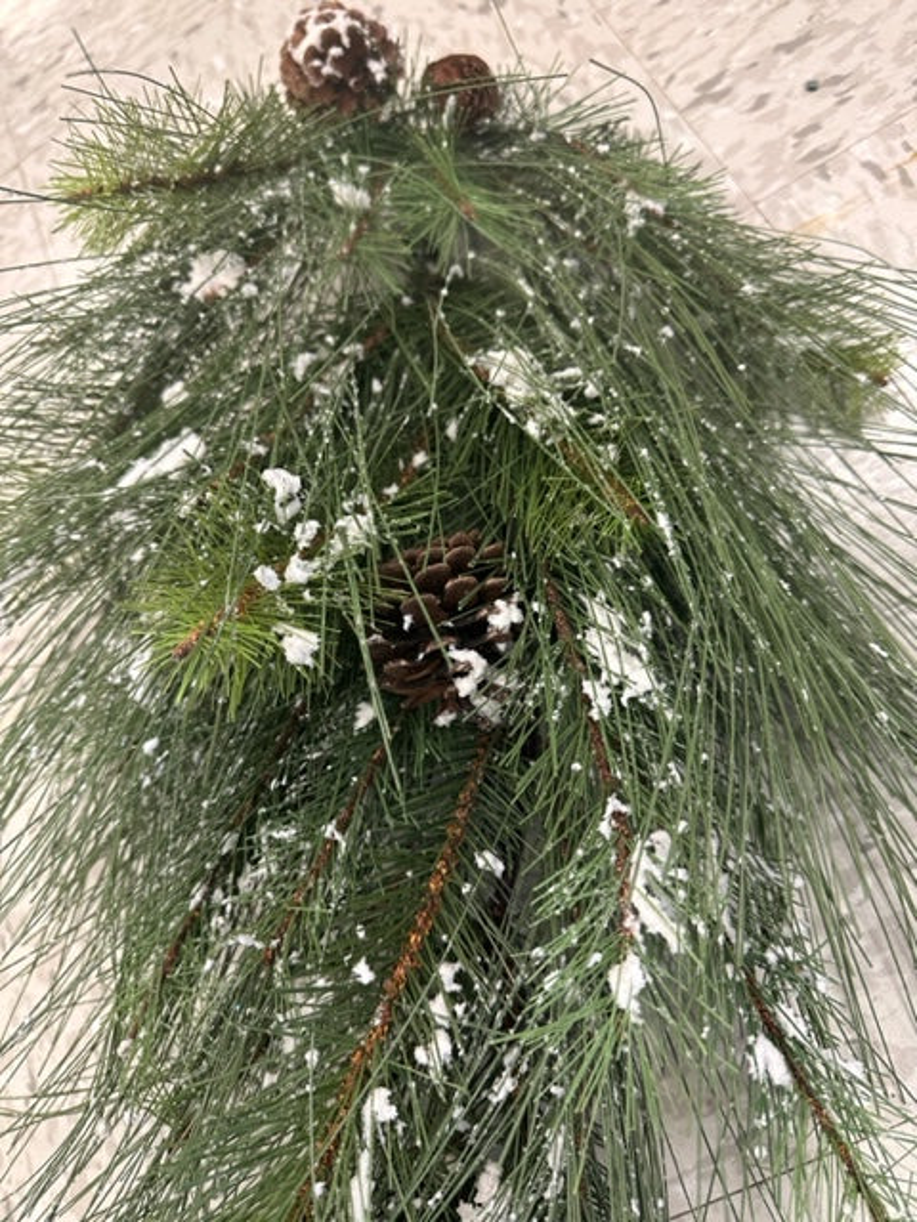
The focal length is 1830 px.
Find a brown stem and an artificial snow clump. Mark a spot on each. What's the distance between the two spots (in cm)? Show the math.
Brown stem: pixel (394, 980), depth ≈ 56.5 cm
Artificial snow clump: pixel (652, 892), depth ≈ 54.6 cm
Gap in the image plane ≈ 8.3 cm
Depth gap = 56.5 - 54.6 = 1.9 cm
Distance = √(gap in the image plane² + depth gap²) = √(8.3² + 1.9²) = 8.5 cm
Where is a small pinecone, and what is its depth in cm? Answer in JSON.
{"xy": [444, 621], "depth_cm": 61.6}
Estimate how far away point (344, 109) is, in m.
0.74
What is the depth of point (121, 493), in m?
0.62
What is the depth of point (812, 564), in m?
0.61
